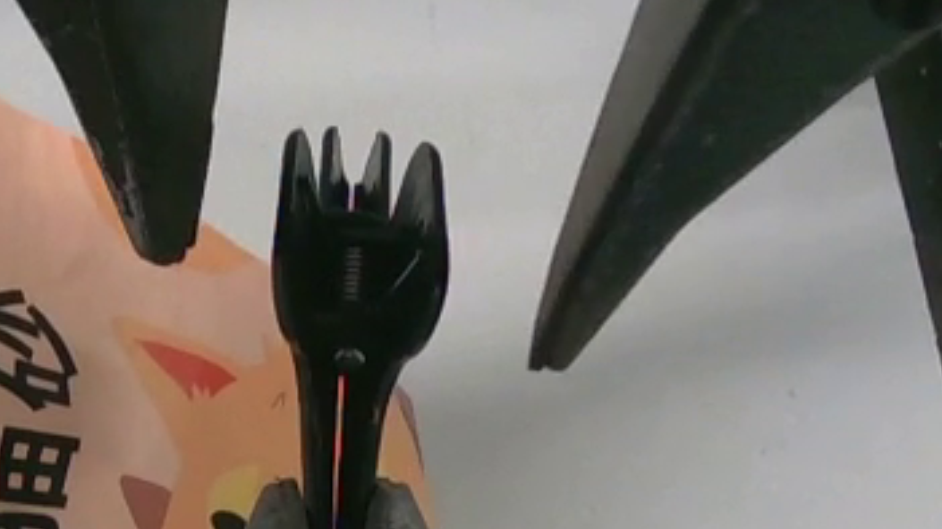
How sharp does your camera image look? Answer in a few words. Slightly soft and blurry.
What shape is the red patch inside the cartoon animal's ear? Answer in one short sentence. It is roughly triangular.
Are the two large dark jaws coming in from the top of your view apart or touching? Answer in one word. Apart
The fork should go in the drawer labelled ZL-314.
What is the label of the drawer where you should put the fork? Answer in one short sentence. The drawer is labelled ZL-314.
Are my finger tips less than 2 centimeters off from the spot at (x=355, y=256)? Yes or no? no
